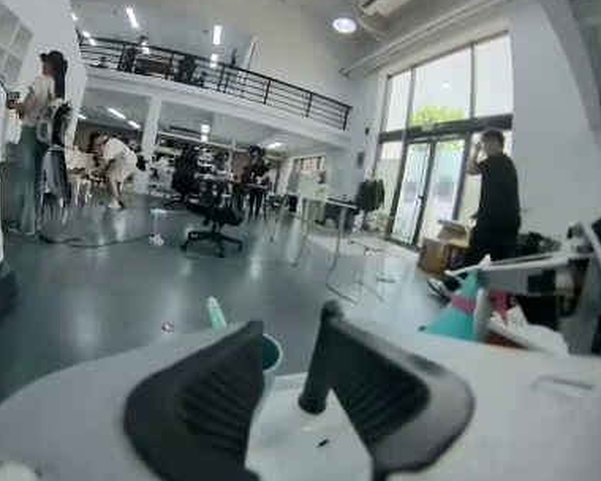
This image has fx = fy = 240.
depth at point (226, 208)	217 cm
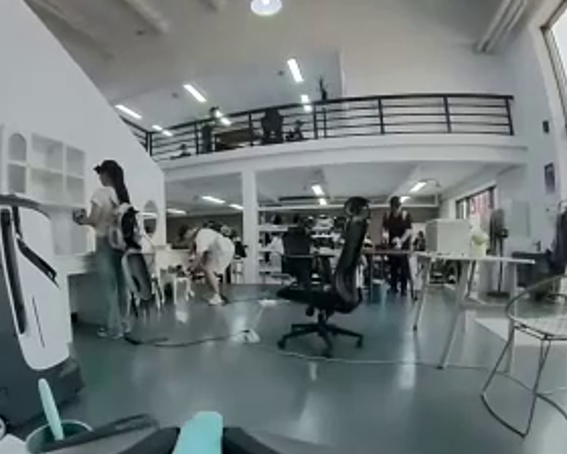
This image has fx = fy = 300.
depth at point (375, 57)	551 cm
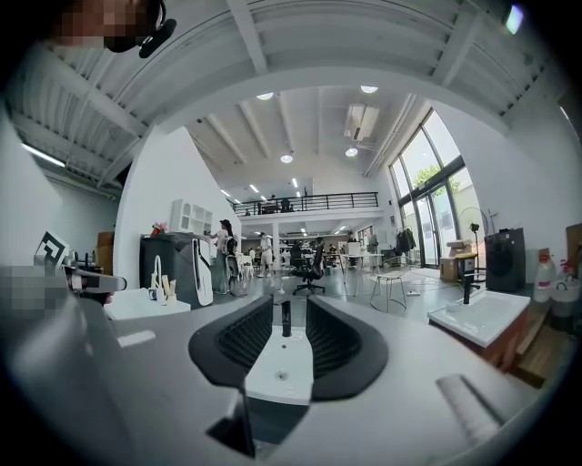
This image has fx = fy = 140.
depth at point (300, 253)	491 cm
